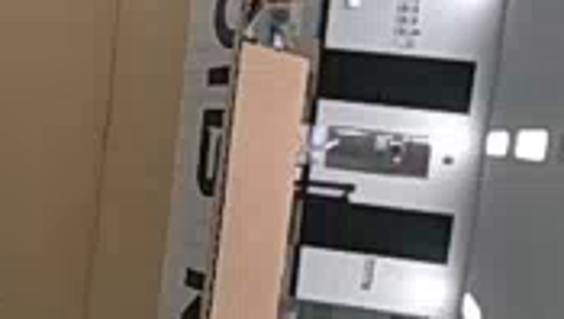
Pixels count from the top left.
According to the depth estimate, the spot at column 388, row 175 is 10.0 m from the camera.
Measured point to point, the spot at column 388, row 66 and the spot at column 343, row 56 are 0.6 m apart.
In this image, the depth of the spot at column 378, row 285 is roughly 10.0 m.
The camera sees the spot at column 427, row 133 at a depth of 9.9 m.
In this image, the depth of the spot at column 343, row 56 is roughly 10.0 m.
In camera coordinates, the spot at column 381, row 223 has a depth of 10.0 m.
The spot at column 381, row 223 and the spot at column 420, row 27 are 2.8 m apart.
